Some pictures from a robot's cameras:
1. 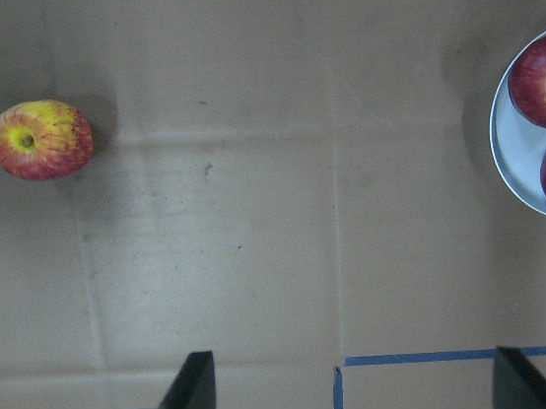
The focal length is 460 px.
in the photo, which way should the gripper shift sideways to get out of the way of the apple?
right
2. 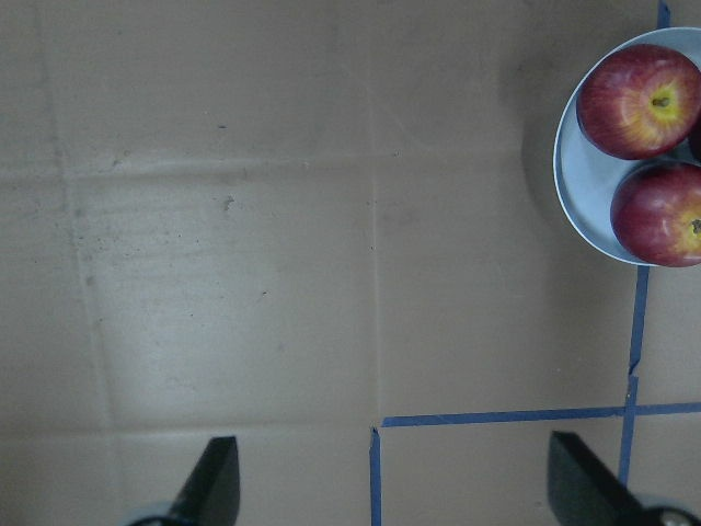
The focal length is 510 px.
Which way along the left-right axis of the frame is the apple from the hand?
right
